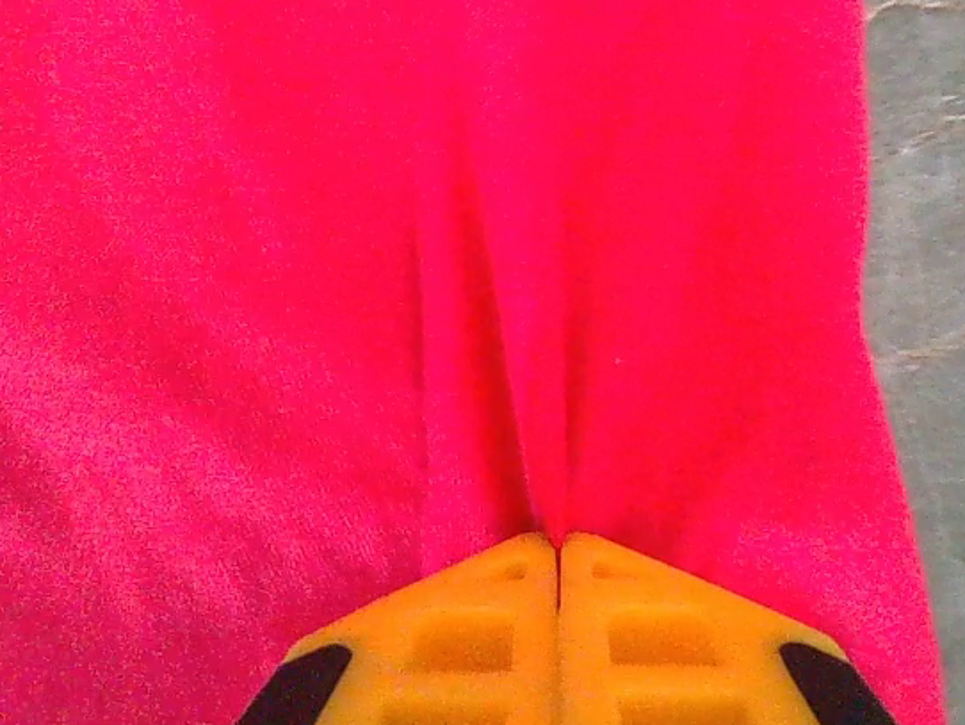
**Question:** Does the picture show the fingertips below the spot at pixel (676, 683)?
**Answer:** no

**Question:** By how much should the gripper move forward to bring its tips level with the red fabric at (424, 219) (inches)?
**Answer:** 0.8 inches

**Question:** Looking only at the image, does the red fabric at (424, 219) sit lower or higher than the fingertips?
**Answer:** higher

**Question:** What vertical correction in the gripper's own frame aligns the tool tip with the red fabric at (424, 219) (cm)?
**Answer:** up by 4.3 centimeters

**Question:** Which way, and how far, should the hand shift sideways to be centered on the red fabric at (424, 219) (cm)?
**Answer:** left by 1.8 centimeters

